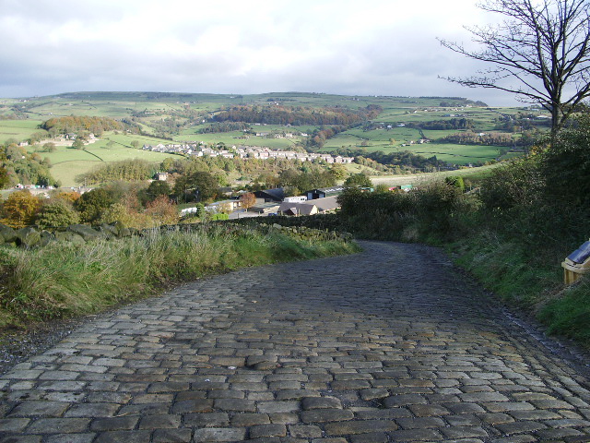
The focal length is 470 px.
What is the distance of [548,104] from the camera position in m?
13.5

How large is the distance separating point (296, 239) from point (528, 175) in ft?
25.9

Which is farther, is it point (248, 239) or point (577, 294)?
point (248, 239)

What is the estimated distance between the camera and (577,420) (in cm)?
347

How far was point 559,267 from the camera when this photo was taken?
850 centimetres

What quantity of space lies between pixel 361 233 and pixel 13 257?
28.0 meters

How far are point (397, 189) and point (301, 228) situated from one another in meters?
21.3

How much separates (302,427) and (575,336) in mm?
4323

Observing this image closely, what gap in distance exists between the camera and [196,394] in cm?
362

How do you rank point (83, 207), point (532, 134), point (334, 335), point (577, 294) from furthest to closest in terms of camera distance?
point (83, 207)
point (532, 134)
point (577, 294)
point (334, 335)

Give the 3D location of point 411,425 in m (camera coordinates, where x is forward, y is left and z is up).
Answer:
(3.24, -0.80, -1.40)

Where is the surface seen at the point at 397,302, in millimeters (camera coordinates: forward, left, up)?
(7777, -1699, -1334)

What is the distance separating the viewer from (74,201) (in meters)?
54.8

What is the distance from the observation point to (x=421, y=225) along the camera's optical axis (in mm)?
27594

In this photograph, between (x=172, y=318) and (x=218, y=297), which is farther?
(x=218, y=297)

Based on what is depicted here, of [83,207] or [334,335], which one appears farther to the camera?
[83,207]

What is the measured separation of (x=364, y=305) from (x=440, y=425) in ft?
13.6

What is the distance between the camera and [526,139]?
1642 cm

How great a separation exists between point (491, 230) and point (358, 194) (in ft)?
56.9

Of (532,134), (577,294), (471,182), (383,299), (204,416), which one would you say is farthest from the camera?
(471,182)

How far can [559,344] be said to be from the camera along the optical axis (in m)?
5.82

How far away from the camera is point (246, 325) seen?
5.81 m

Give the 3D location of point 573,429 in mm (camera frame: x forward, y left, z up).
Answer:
(3291, -1951, -1454)
